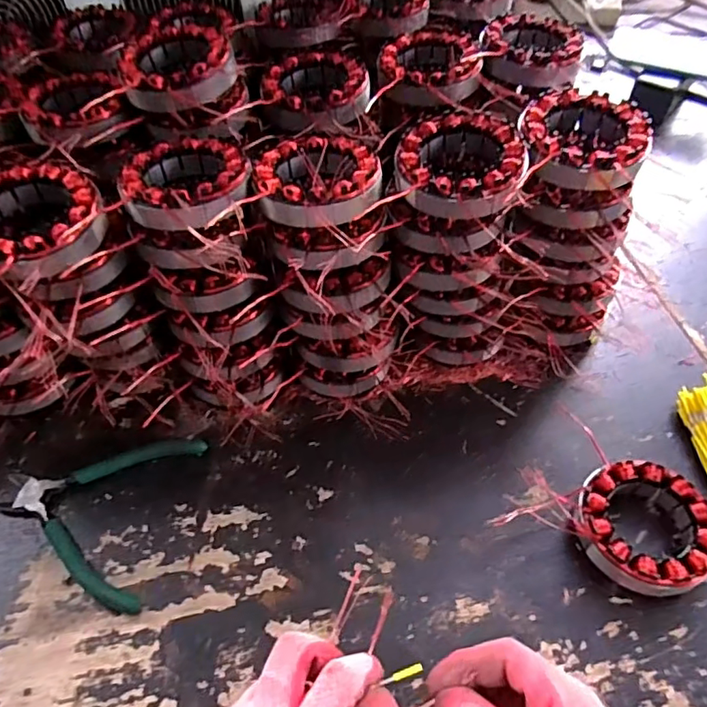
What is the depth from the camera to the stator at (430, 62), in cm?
46.8
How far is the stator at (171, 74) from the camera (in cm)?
42.3
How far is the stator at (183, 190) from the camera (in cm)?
37.7
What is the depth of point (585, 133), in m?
0.373
